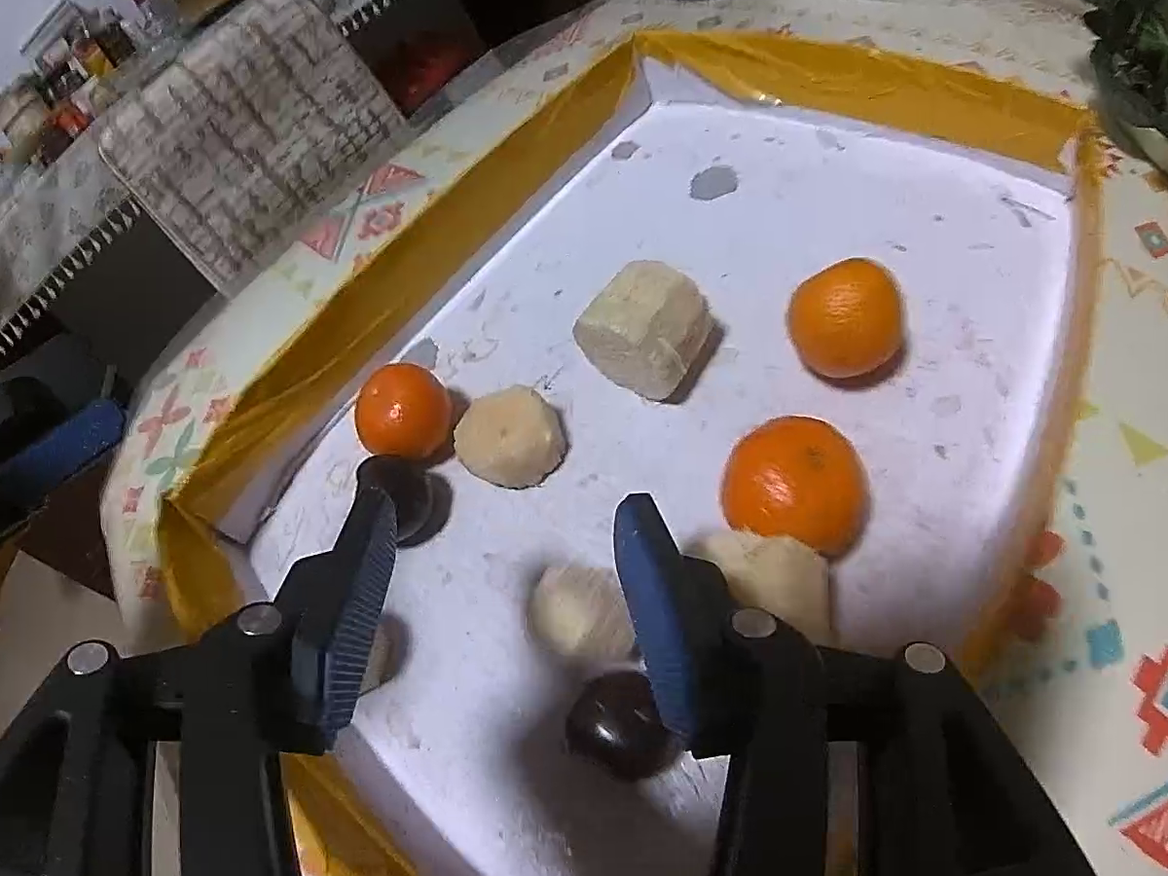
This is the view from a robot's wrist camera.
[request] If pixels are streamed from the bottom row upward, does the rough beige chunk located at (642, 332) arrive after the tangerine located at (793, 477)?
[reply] Yes.
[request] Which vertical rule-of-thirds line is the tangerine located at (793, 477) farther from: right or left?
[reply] Left.
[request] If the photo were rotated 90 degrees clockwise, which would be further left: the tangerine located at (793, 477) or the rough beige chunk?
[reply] The tangerine.
